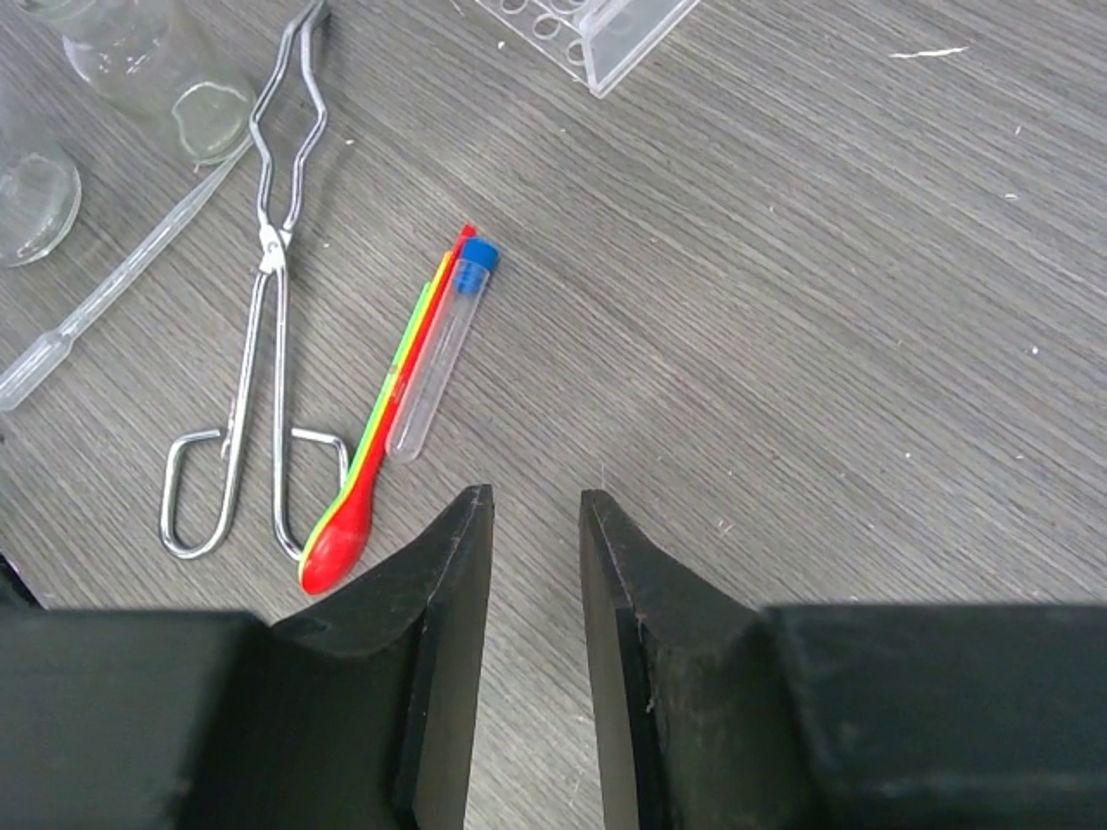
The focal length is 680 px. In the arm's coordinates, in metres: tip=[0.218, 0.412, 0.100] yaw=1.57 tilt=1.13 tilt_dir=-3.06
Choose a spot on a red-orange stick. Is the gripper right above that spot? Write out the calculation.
Red-orange stick: pixel (367, 457)
Where the gripper would land: (581, 536)
Offset right in the picture ≈ -0.075 m
Offset up in the picture ≈ 0.029 m
Picture right, in the arm's axes = (cos(yaw), sin(yaw)) = (cos(1.57), sin(1.57)) = (0.001, 1.000)
Picture up, in the arm's axes = (-sin(yaw), cos(yaw)) = (-1.000, 0.001)
Move = offset right × picture right + offset up × picture up = -0.075 × (0.001, 1.000) + 0.029 × (-1.000, 0.001) = (-0.029, -0.075) m
New position = tip + move = (0.218, 0.412) + (-0.029, -0.075) = (0.189, 0.337) m
Distance to move = √((-0.029)² + (-0.075)²) = 0.080 m
Lined up (within 0.02 m)? 0.080 ≥ 0.02, so no
